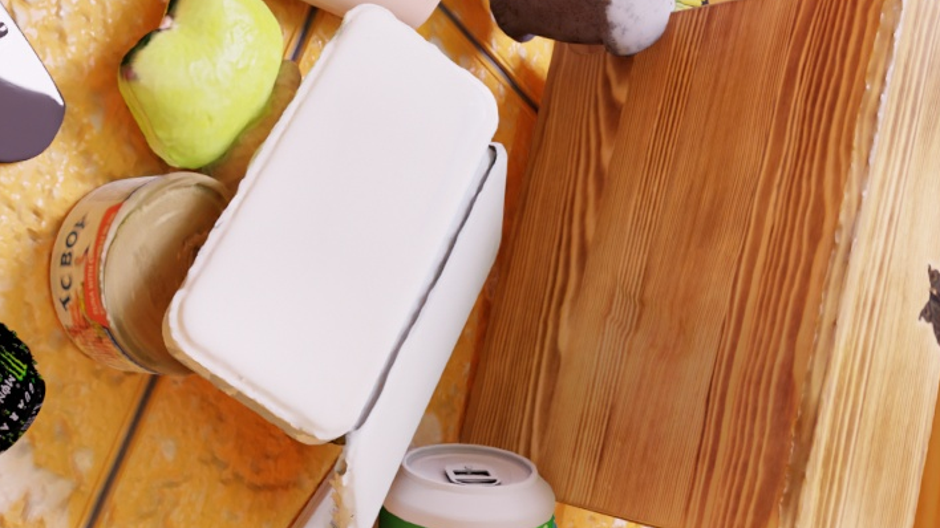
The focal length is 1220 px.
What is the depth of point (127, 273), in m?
0.501
